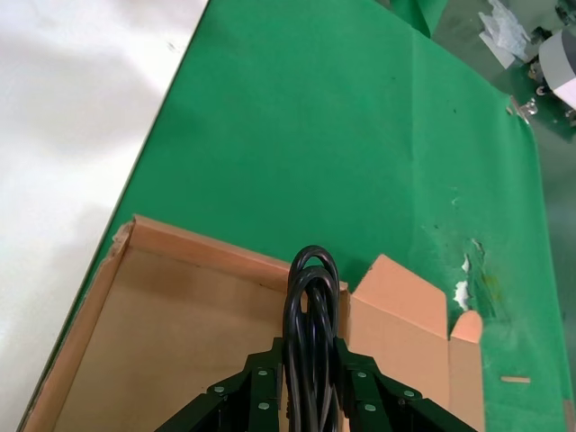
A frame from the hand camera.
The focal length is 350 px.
Please determine whether point <202, 111> is closer to the camera than point <285, 270>. Answer in JSON.
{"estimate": false}
Please determine whether point <114, 297> is closer to the camera than point <71, 61>. Answer in JSON.
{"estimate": true}
Please determine whether the bare box floor near <180, 342> is closer to the camera than point <481, 195>. Answer in JSON.
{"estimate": true}
Given 5 inches, is point <12, 82> nearer the camera than that? Answer in JSON.
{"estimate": false}
